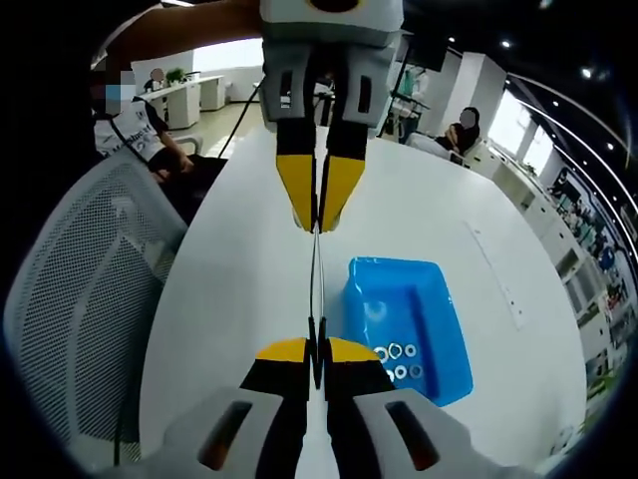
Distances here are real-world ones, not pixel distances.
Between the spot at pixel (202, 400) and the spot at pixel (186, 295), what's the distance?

0.121m

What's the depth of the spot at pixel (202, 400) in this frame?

0.136m

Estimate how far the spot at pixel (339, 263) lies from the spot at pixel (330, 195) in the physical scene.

0.172m

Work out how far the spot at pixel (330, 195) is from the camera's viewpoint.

0.119m

